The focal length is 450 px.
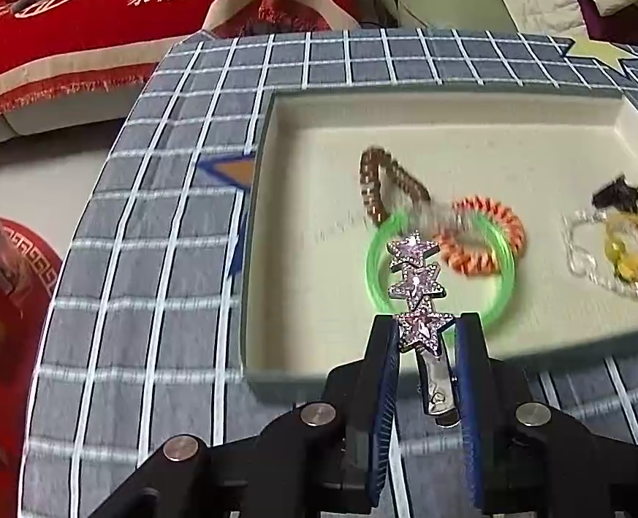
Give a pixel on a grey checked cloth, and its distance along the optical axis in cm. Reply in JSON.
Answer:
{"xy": [146, 268], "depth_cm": 25.7}

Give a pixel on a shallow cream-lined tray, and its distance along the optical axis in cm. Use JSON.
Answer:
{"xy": [307, 122], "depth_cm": 31.9}

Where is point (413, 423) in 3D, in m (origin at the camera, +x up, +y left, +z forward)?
(-0.075, -0.039, 0.191)

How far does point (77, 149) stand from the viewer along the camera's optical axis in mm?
1223

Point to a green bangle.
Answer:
(500,290)

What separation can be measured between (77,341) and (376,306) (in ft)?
0.558

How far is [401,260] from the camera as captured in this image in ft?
0.457

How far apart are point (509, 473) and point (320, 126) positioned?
0.948 ft

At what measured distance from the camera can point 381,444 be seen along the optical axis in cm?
8.1

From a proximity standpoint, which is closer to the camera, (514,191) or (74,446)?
(74,446)

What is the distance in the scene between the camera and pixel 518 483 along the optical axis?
0.065 metres

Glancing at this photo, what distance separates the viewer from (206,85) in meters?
0.381

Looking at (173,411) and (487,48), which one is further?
(487,48)

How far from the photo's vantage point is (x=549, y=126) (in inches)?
12.33

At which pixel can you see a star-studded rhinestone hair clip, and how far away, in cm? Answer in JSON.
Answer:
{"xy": [416, 279], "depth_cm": 13.5}

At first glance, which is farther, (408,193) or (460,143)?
(460,143)

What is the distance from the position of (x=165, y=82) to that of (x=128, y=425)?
1.012 feet

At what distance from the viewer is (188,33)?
2.865 feet

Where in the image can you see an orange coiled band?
[474, 263]

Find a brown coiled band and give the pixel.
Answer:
[381,163]

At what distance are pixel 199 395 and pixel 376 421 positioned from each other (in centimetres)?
14.8

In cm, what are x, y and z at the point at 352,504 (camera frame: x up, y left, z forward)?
(-4.4, -0.4, 7.2)

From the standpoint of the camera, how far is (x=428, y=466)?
17.8cm
